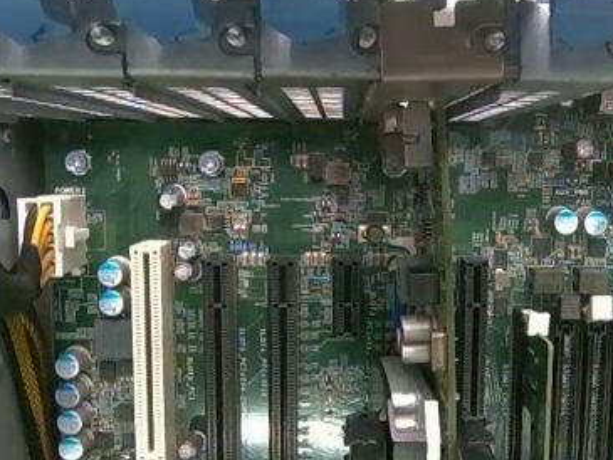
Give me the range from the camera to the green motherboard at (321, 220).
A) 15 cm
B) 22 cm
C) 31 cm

B)

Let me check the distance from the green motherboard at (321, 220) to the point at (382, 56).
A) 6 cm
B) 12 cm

B)

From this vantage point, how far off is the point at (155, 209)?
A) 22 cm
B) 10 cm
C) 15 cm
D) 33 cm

A)

